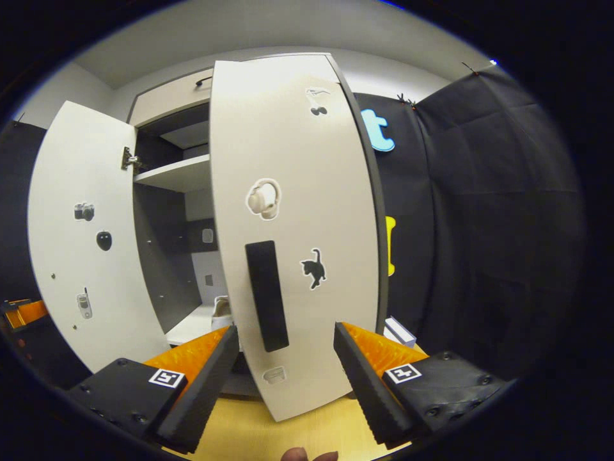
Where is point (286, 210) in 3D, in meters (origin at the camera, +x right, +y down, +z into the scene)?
(-0.026, -0.029, 0.262)

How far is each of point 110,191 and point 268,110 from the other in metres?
0.335

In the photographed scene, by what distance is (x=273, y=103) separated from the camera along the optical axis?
0.252 meters

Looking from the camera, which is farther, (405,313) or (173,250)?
(405,313)

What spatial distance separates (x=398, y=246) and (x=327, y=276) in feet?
2.539

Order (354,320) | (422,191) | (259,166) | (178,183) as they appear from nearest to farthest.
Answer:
1. (259,166)
2. (354,320)
3. (178,183)
4. (422,191)

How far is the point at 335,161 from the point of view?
308mm

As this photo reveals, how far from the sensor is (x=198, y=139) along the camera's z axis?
52.2cm

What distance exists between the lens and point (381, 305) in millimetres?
351

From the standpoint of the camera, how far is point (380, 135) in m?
0.894

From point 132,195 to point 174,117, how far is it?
22.9 centimetres

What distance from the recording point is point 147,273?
0.356 metres

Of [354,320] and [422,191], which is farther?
[422,191]

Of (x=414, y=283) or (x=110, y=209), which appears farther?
(x=414, y=283)

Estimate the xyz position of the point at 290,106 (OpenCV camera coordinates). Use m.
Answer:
(-0.019, -0.221, 0.267)

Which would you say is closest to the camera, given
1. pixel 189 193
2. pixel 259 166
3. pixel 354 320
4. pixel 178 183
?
pixel 259 166

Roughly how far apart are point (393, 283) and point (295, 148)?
93.4cm

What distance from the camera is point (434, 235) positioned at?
3.166ft

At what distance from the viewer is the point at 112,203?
0.253 meters

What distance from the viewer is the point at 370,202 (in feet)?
1.127

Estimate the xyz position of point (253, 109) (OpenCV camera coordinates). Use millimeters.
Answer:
(-68, -194, 236)

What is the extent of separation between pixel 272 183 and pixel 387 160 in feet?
2.852

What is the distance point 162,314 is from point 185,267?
8.34 inches
